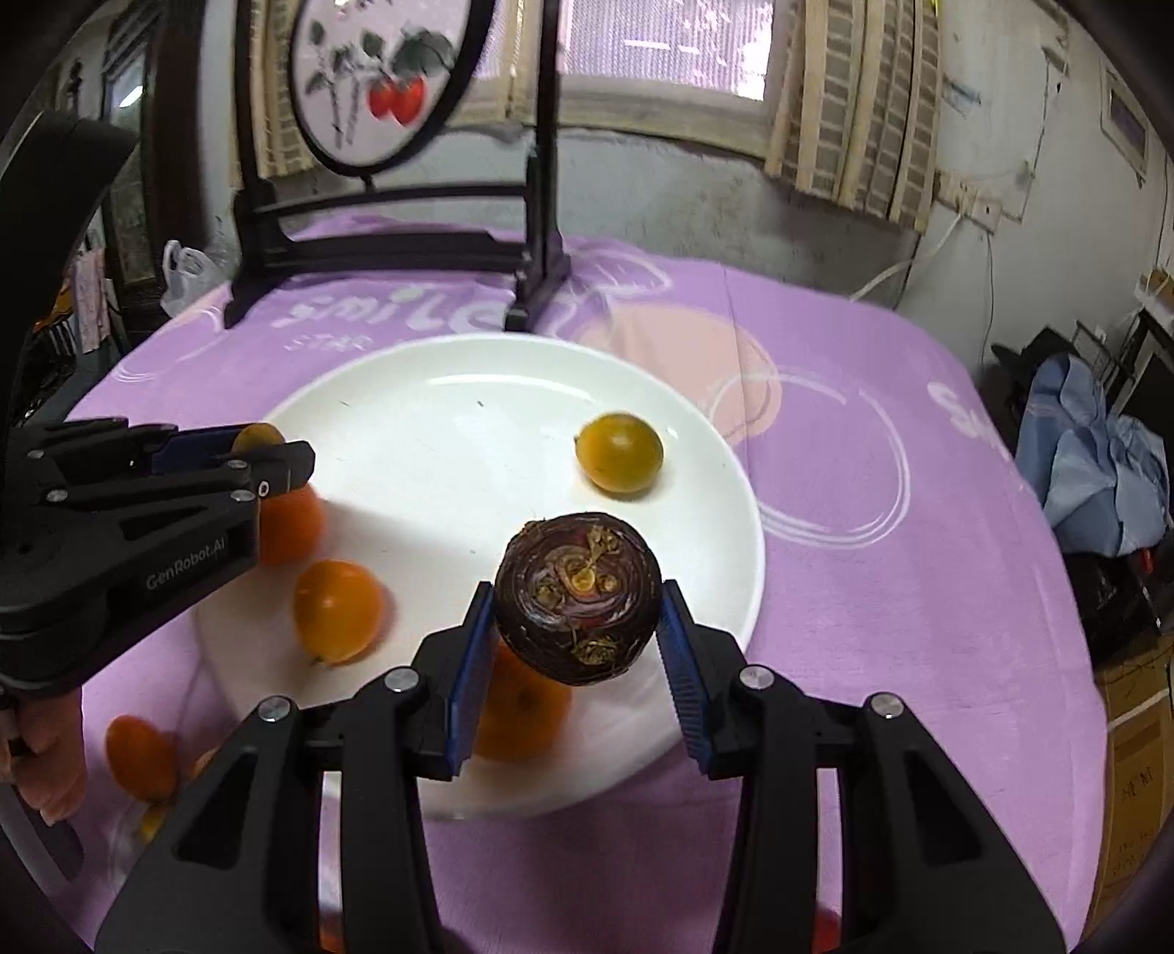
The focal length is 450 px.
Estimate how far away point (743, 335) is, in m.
0.322
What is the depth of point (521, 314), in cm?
32.1
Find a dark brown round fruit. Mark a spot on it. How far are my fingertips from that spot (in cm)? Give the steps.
Where the fingertips would meet: at (585, 604), depth ≈ 12.9 cm
Dark brown round fruit: at (578, 596), depth ≈ 10.4 cm
Ahead = object depth - fingertip depth = 10.4 - 12.9 = -2.5 cm
Right of the fingertips ≈ -0.2 cm
Down from the fingertips ≈ -0.9 cm
Total distance = √(ahead² + right² + down²) = √((-2.5)² + (-0.2)² + (-0.9)²) = 2.7 cm
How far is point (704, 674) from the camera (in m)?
0.079
